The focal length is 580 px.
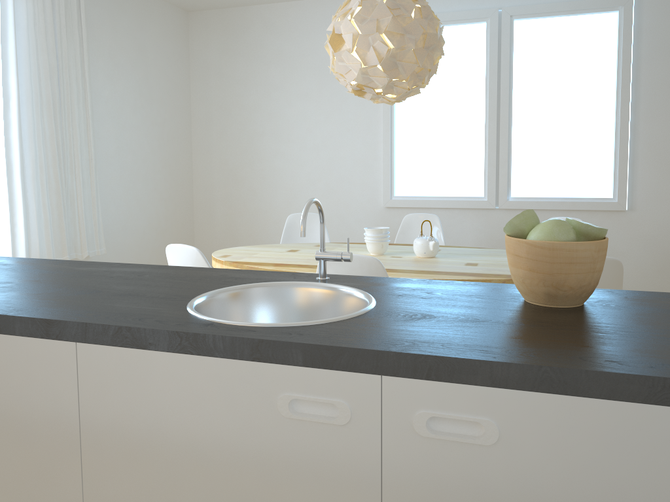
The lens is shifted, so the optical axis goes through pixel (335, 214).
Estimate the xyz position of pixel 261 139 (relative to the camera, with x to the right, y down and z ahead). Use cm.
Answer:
(-67, -69, 530)

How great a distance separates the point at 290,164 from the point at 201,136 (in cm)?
95

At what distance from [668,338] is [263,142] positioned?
4.58m

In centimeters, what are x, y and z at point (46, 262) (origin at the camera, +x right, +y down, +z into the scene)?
(-90, 15, 181)

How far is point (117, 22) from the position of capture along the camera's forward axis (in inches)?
177

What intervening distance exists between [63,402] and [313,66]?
4315mm

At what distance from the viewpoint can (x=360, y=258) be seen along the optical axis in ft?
7.41

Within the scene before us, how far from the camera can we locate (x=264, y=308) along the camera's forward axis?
4.68 ft

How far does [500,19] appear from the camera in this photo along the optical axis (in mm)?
4583

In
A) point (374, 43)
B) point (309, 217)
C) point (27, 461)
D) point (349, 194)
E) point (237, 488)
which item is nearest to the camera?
point (237, 488)

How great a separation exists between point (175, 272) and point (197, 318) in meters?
0.53

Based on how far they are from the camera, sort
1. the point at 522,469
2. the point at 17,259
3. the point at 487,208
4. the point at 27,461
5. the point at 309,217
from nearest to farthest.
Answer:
the point at 522,469 < the point at 27,461 < the point at 17,259 < the point at 309,217 < the point at 487,208

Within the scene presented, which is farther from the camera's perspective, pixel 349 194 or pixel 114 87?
pixel 349 194

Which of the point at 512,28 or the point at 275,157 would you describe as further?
the point at 275,157

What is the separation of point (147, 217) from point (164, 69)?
1316 millimetres

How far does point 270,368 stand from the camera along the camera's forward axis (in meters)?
0.98

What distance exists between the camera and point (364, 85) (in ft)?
9.88

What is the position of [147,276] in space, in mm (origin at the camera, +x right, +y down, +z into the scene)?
(-504, 168, 1558)

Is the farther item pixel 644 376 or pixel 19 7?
pixel 19 7

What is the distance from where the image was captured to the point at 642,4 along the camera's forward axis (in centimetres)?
426

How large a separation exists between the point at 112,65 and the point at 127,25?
0.40 metres

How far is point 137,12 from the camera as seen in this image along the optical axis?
473 centimetres

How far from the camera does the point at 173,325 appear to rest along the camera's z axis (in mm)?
1075
